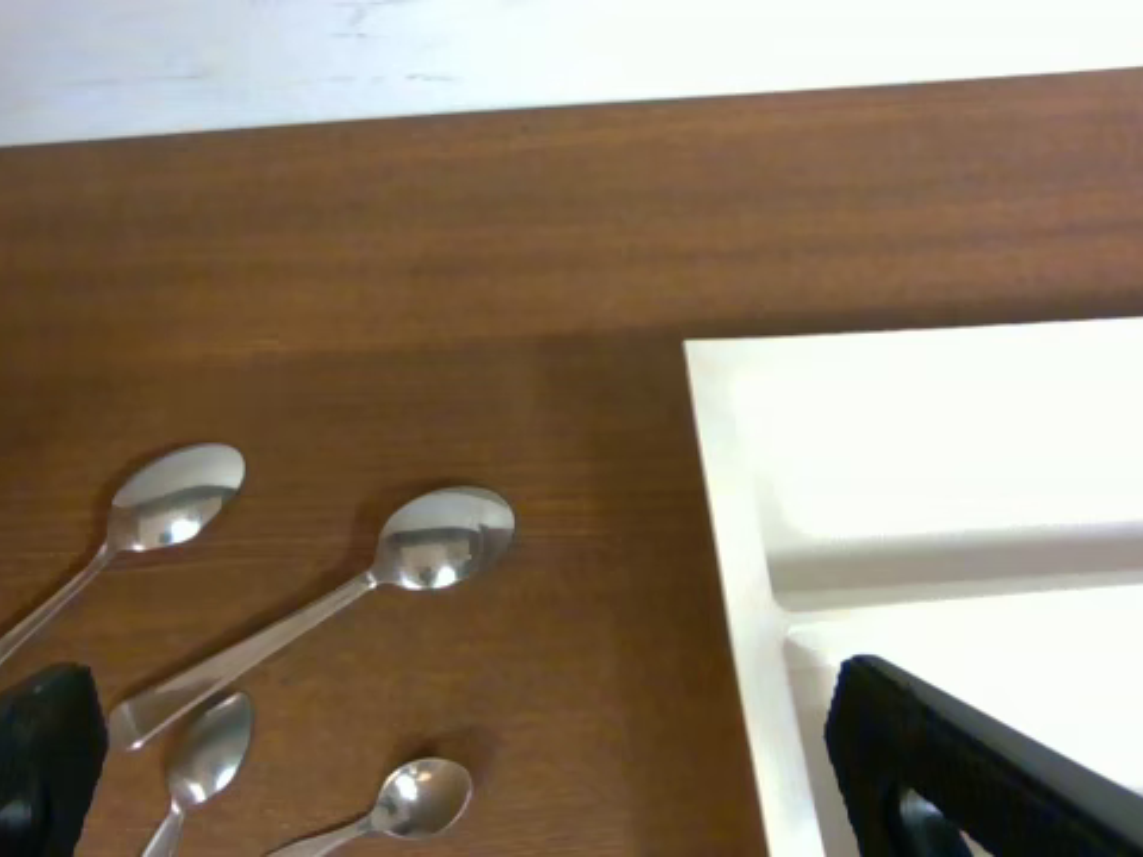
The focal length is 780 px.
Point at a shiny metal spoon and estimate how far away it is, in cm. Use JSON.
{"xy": [213, 751], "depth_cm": 30.6}
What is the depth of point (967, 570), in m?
0.334
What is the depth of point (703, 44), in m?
0.419
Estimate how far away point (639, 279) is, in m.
0.397
